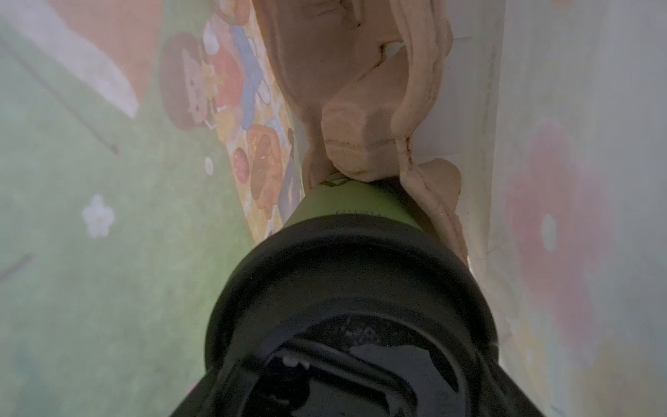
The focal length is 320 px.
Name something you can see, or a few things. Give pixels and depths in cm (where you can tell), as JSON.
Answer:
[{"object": "tan moulded-pulp carrier", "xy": [319, 31], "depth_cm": 14.7}, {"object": "paper bag", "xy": [37, 200]}, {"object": "held coffee cup", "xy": [351, 207]}]

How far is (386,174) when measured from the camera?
0.402ft

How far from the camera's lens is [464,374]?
0.074 meters

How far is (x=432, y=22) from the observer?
0.086 m

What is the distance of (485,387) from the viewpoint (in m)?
0.074

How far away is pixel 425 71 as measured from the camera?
0.094 m

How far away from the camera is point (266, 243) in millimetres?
83
